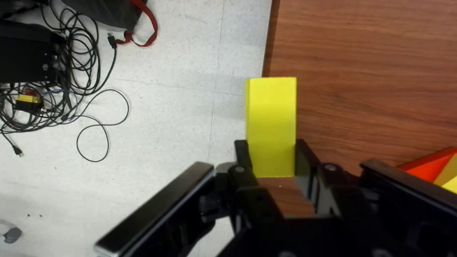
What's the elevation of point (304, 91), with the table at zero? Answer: Its height is 0.0 centimetres.
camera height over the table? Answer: The camera is at 29.1 centimetres.
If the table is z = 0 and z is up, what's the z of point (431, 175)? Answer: It's 1.8 centimetres up.
